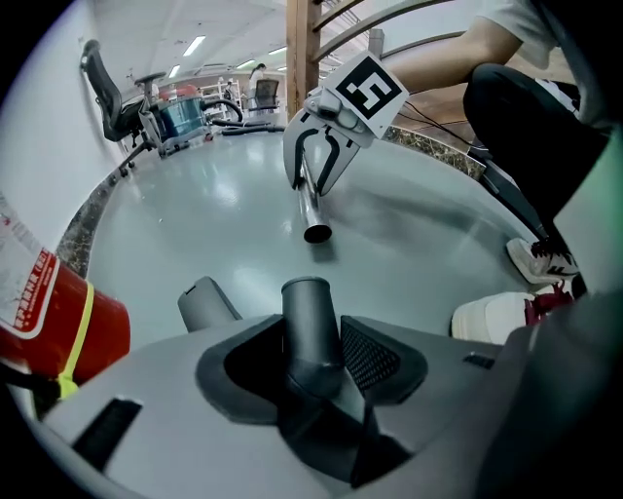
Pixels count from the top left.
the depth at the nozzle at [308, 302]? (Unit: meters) 0.099m
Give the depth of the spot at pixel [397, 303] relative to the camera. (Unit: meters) 0.146m
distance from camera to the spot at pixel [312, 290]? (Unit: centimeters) 10.3cm
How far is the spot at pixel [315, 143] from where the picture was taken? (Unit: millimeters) 566mm
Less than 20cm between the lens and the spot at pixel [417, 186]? No
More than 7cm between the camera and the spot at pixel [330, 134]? Yes
